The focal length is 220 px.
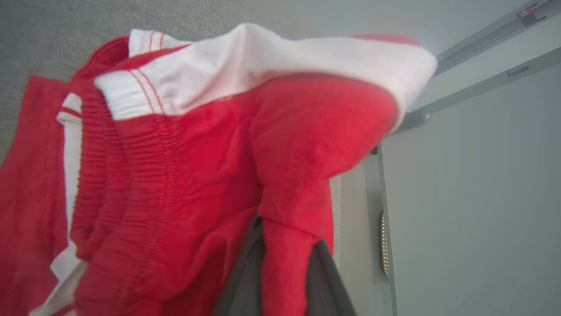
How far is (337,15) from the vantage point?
0.491 meters

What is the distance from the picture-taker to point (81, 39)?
13.2cm

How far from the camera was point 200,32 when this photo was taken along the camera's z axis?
7.14 inches

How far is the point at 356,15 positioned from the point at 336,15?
4.7cm

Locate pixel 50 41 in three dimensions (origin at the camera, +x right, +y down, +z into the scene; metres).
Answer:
(-0.139, -0.071, 0.122)

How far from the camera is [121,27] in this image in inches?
5.78

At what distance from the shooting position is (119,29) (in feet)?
0.478

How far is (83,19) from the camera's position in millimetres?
135

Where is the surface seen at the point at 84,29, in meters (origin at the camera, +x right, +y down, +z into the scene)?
(-0.127, -0.085, 0.134)

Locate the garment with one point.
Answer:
(184, 176)

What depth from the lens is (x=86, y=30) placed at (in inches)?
5.29

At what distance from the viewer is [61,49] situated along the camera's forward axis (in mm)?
125
